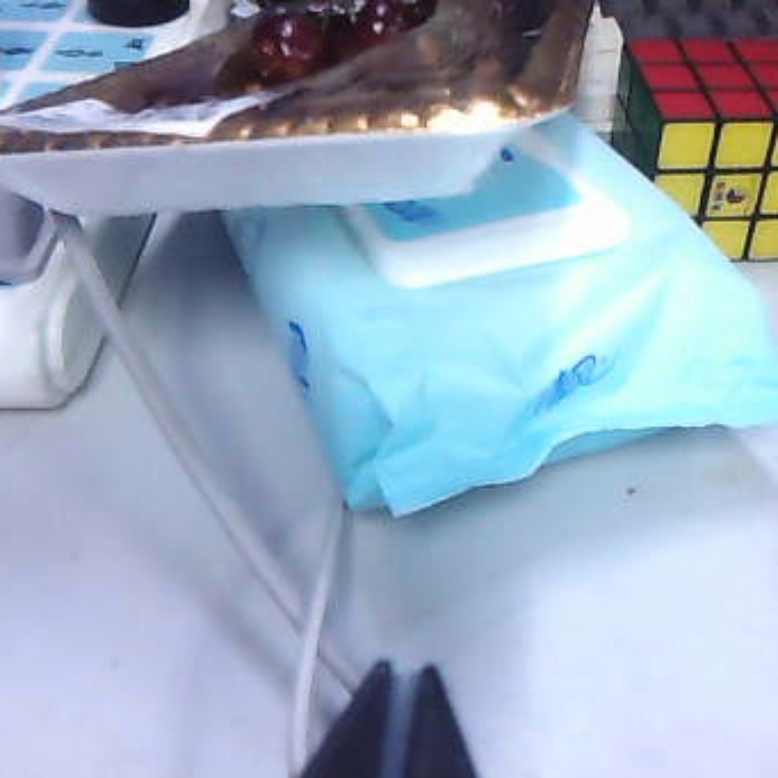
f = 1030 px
In the camera's view, which way would the light-blue tissue pack need to slide to line up with the colour cube at column 722, row 119: left or right?
Answer:
Right
Taking error as where the robot ended minus where it should be, in image x increasing rightward: if it should be at the colour cube at column 722, row 119 but ended at the light-blue tissue pack, is the error positive or negative?
Answer:
Negative
